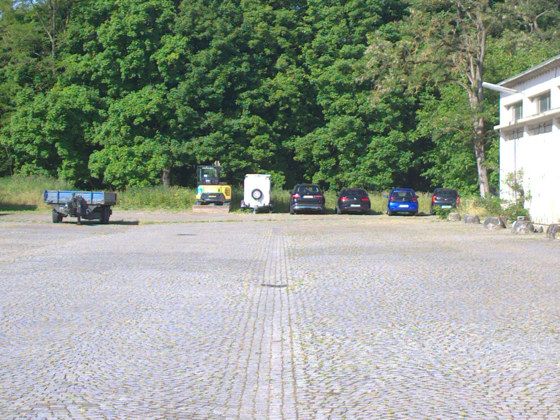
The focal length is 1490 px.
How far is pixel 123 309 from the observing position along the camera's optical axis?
18273 millimetres

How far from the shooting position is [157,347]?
551 inches

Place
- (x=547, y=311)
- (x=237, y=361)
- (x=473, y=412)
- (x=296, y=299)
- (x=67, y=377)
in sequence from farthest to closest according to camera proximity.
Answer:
(x=296, y=299)
(x=547, y=311)
(x=237, y=361)
(x=67, y=377)
(x=473, y=412)

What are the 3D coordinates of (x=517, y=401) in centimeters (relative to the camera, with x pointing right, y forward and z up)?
(165, 1033, -133)

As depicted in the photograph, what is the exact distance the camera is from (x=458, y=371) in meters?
12.0

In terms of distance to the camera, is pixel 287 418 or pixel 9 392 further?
pixel 9 392

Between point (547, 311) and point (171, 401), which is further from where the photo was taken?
point (547, 311)

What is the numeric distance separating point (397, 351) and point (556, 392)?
303cm

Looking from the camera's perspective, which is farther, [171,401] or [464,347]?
[464,347]

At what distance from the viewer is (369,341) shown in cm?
1470

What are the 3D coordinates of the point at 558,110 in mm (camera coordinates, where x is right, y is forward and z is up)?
(9553, 51107, 3375)

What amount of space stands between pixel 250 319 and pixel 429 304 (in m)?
2.76

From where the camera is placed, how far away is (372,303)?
64.7 ft

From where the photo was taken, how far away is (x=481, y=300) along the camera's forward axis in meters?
19.6

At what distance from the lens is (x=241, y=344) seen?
14.7m

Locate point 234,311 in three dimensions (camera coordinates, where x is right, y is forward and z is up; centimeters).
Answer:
(-57, 1866, -127)

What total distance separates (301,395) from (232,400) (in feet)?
1.93

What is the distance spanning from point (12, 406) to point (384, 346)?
16.1ft

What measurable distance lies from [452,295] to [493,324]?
4318 mm

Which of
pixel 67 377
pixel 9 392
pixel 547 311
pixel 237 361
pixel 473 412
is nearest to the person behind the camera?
pixel 473 412

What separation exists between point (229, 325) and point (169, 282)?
291 inches

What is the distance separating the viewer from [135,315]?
17606mm

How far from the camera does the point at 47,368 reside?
12.3 metres
